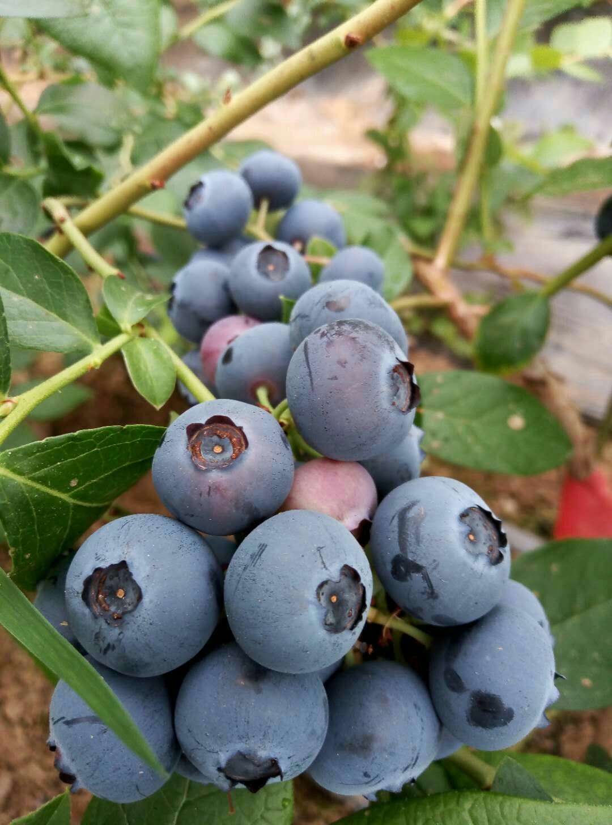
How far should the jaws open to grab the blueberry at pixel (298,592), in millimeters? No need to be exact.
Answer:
16 millimeters.
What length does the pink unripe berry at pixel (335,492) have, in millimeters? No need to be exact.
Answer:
10 millimeters.
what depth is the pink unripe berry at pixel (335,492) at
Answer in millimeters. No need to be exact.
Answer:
93 millimeters.
